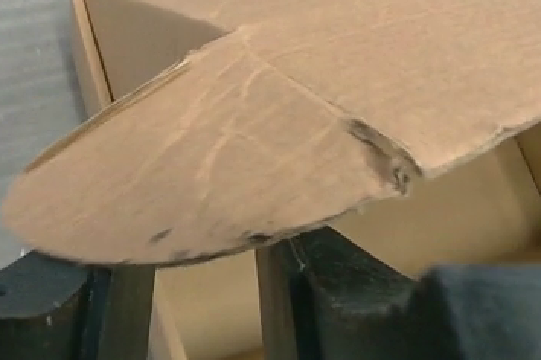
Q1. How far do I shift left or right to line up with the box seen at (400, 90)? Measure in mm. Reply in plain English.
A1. 34 mm to the right, more or less.

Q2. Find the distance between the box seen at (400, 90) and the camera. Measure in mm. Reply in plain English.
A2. Roughly 98 mm.

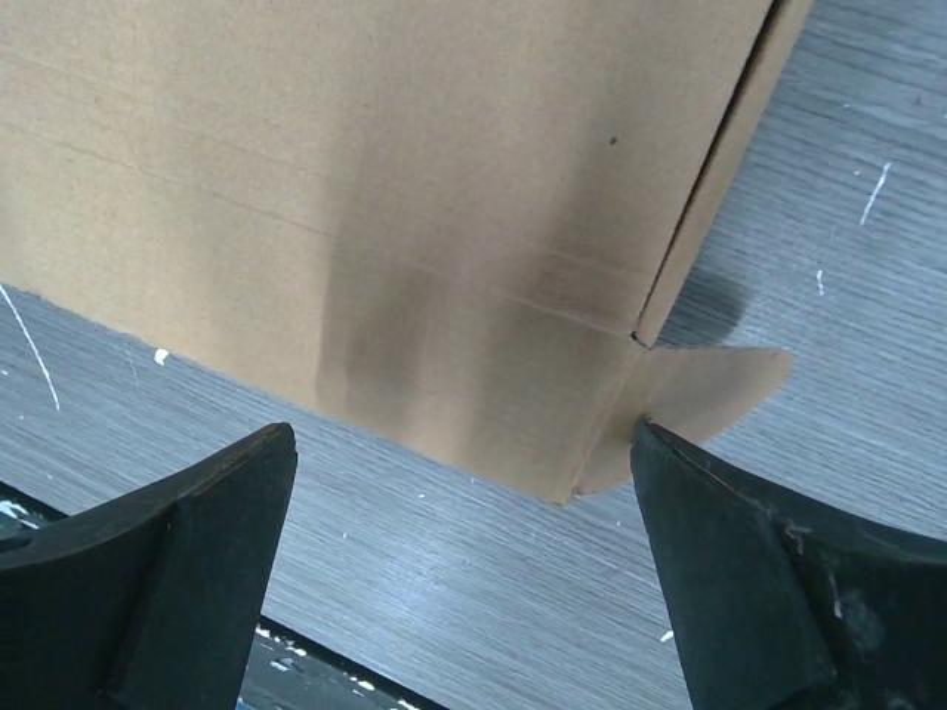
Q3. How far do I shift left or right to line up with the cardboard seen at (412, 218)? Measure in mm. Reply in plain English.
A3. 10 mm to the left, more or less.

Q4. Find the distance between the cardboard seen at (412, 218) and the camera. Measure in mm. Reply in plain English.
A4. Roughly 127 mm.

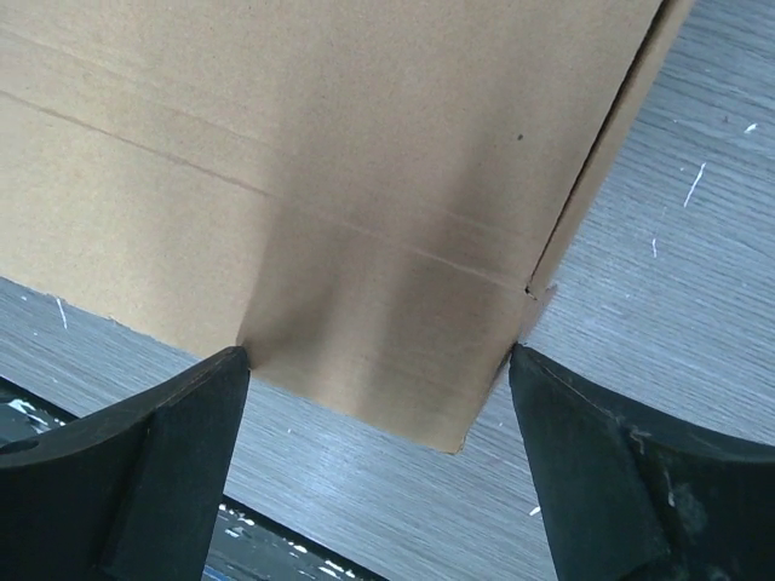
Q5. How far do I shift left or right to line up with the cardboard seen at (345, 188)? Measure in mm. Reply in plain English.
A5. 7 mm to the left, more or less.

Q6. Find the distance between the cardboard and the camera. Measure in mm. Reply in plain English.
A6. Roughly 130 mm.

